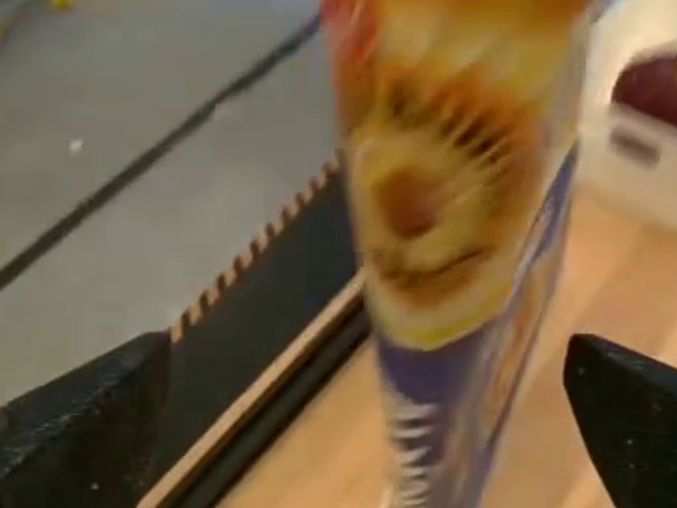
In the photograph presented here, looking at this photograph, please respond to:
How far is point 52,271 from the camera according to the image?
1.630 metres

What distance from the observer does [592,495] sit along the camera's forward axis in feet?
1.074

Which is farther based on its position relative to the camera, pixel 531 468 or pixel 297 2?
pixel 297 2

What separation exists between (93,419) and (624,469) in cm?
7.7

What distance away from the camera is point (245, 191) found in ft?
5.604

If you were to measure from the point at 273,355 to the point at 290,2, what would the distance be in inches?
84.41

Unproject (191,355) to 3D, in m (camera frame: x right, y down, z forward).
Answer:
(-0.100, 0.068, 0.403)

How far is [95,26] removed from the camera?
238.3cm

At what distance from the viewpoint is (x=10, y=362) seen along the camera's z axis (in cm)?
147.3

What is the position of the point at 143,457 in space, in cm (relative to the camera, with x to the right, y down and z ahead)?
(-3.1, 3.2, 9.3)

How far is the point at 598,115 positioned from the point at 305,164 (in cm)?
138.0

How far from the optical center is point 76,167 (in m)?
1.880

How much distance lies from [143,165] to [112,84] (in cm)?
49.3

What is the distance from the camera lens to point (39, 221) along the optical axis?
5.764 feet

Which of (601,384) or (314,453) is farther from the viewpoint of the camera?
(314,453)

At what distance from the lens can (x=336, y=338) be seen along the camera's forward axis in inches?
15.39

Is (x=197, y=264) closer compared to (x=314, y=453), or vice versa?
(x=314, y=453)
